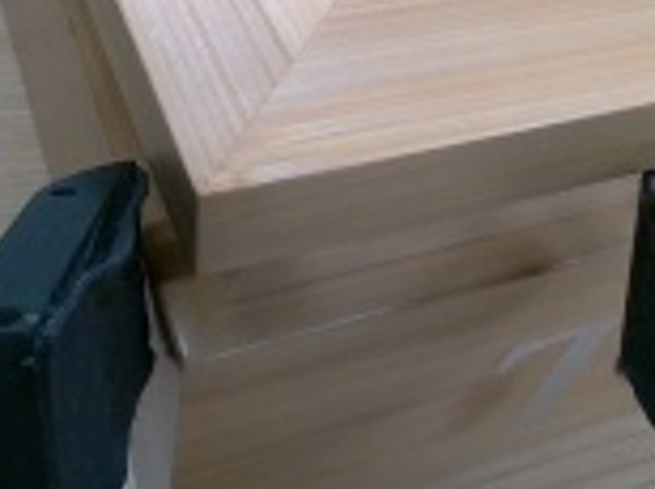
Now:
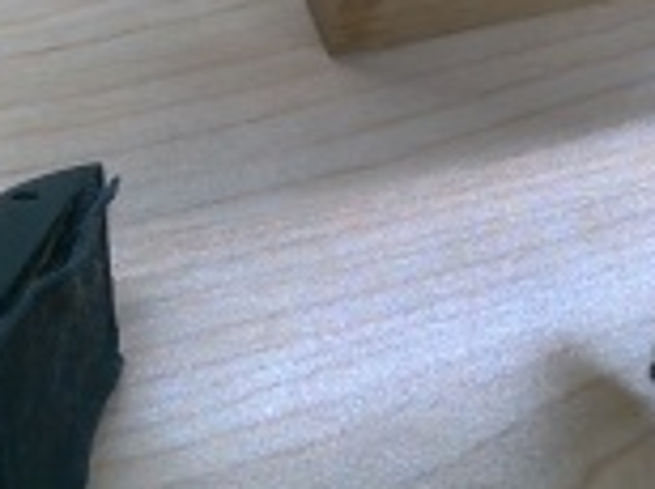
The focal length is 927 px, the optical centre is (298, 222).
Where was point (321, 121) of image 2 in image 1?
out of view
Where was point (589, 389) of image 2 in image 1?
out of view
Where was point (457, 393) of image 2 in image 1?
out of view
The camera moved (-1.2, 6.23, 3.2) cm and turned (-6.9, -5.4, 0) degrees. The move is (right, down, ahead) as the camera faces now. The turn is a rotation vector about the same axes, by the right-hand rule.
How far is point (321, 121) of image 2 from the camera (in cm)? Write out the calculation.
Match in image 1: out of view, so can't triangulate
Depth ~ 12.5 cm
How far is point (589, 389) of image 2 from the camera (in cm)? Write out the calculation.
Match in image 1: out of view, so can't triangulate
Depth ~ 11.1 cm
